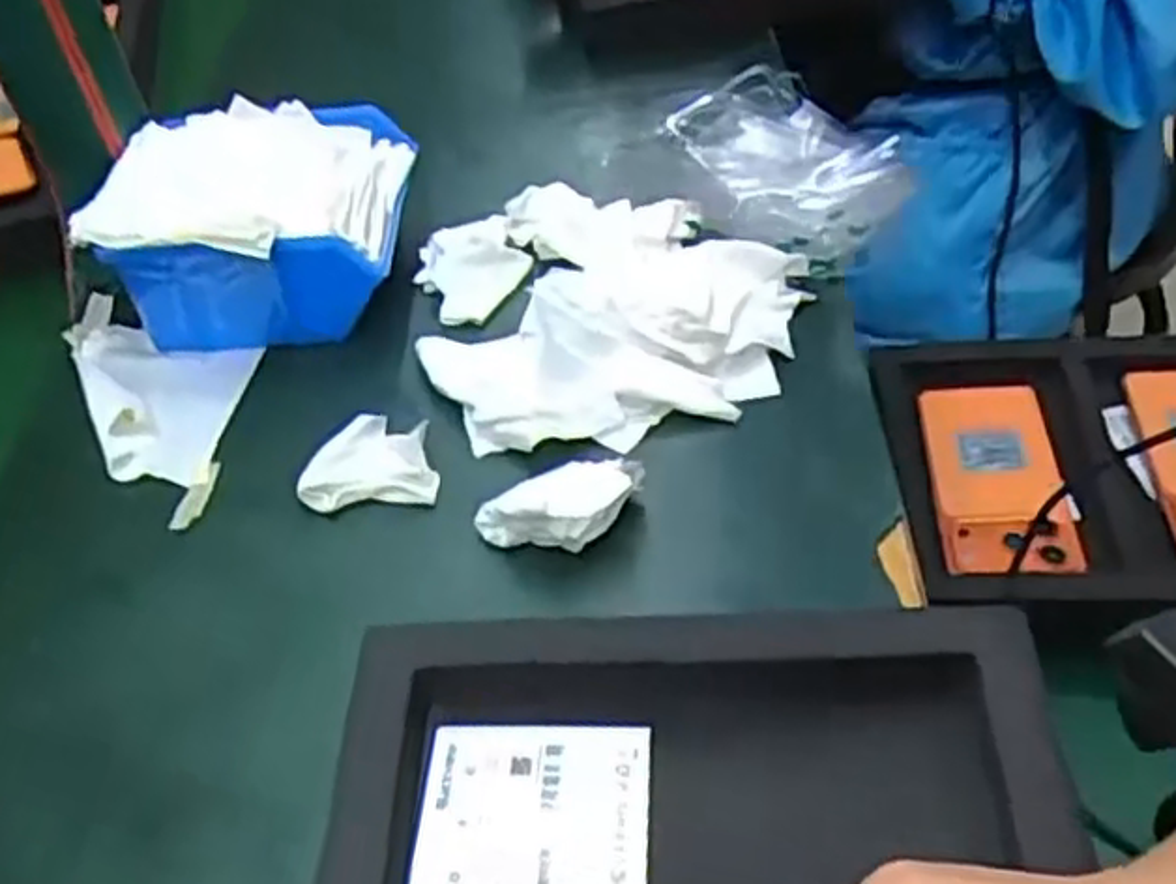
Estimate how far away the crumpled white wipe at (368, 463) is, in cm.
48.6
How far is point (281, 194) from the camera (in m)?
0.532
